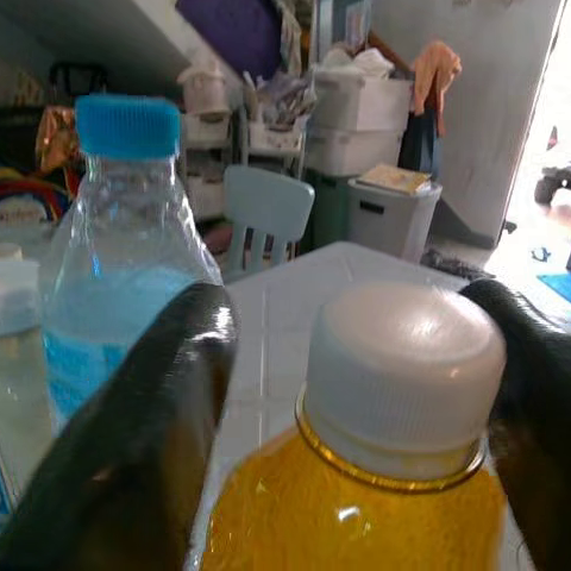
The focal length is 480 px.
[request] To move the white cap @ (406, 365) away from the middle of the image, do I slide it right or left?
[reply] Right.
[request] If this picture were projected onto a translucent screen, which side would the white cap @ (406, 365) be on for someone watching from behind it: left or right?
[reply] Left.
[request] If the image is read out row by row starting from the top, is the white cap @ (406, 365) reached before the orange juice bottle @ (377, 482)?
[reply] Yes.
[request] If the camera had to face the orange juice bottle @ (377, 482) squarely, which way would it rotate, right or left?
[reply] Right.
